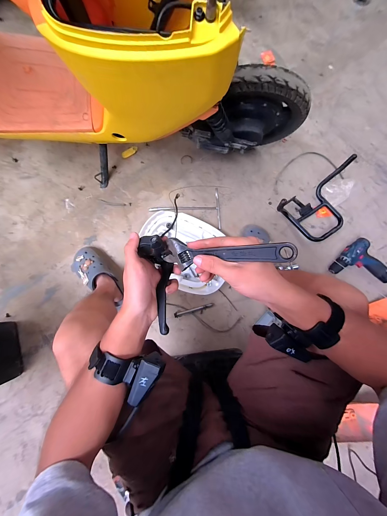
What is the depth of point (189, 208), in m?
0.800
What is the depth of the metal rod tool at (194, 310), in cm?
74.1
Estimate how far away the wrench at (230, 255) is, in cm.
27.7
